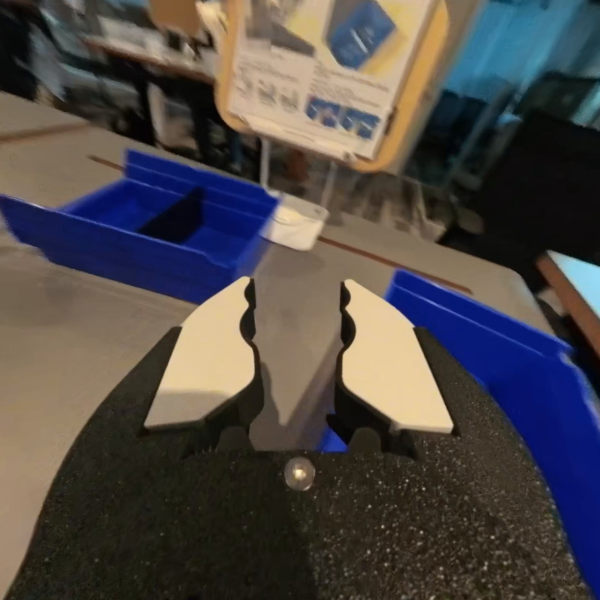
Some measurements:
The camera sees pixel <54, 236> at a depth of 303mm.
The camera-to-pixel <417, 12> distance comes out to 355mm.
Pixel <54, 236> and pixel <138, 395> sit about 361mm from each other.
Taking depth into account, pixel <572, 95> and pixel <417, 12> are 4874mm apart.
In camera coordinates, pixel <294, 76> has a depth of 417mm.
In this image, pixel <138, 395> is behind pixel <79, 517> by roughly 21mm.
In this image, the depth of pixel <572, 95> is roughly 3197mm.
